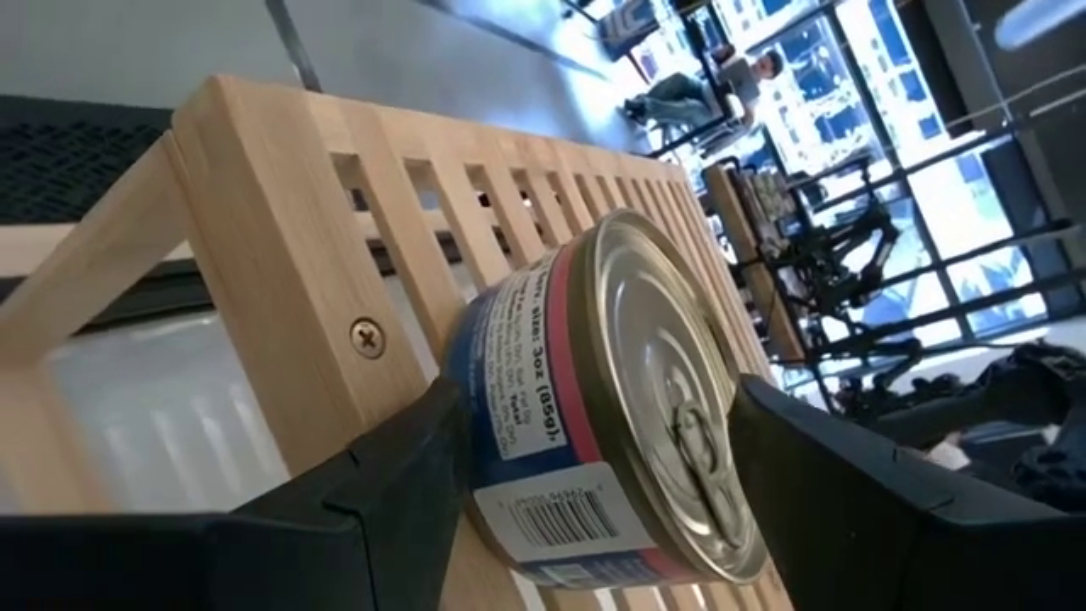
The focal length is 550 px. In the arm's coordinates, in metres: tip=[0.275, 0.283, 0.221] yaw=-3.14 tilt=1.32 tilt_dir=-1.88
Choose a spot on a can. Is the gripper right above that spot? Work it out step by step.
Can: at (589, 365)
Where the gripper would land: (598, 406)
Error right in the picture ≈ -0.015 m
Error up in the picture ≈ -0.004 m
Picture right, in the arm's axes = (cos(yaw), sin(yaw)) = (cos(-3.14), sin(-3.14)) = (-1.000, -0.002)
Picture up, in the arm's axes = (-sin(yaw), cos(yaw)) = (0.002, -1.000)
Move = error right × picture right + error up × picture up = -0.015 × (-1.000, -0.002) + (-0.004) × (0.002, -1.000) = (0.015, 0.004) m
New position = tip + move = (0.275, 0.283) + (0.015, 0.004) = (0.290, 0.287) m
Length of the move = √(0.015² + 0.004²) = 0.016 m
Lined up (within 0.02 m)? 0.016 < 0.02, so yes
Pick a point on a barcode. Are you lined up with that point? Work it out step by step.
Barcode: at (564, 518)
Where the gripper would land: (598, 406)
Error right in the picture ≈ 0.002 m
Error up in the picture ≈ -0.020 m
Picture right, in the arm's axes = (cos(yaw), sin(yaw)) = (cos(-3.14), sin(-3.14)) = (-1.000, -0.002)
Picture up, in the arm's axes = (-sin(yaw), cos(yaw)) = (0.002, -1.000)
Move = error right × picture right + error up × picture up = 0.002 × (-1.000, -0.002) + (-0.020) × (0.002, -1.000) = (-0.002, 0.020) m
New position = tip + move = (0.275, 0.283) + (-0.002, 0.020) = (0.273, 0.303) m
Length of the move = √((-0.002)² + 0.020²) = 0.02010 m
Lined up (within 0.02 m)? 0.02010 ≥ 0.02, so no
